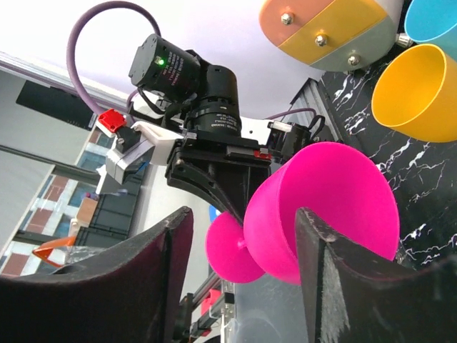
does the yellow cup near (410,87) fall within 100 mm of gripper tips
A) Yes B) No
B)
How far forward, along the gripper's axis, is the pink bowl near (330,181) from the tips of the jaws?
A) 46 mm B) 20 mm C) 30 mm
A)
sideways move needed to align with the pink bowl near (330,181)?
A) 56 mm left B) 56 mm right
B)
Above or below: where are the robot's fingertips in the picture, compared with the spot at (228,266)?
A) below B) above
B)
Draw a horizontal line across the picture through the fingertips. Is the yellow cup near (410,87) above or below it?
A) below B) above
B)
